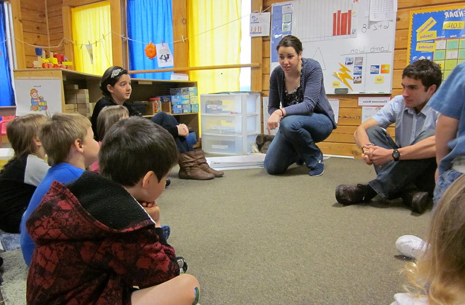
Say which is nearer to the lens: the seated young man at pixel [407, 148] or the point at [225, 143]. the seated young man at pixel [407, 148]
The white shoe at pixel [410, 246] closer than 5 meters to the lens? yep
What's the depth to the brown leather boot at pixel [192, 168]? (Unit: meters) about 3.604 meters
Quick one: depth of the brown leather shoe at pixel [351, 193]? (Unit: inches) about 109.2 inches
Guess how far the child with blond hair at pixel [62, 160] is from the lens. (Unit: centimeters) about 203.6 centimeters
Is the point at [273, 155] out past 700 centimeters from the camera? nope
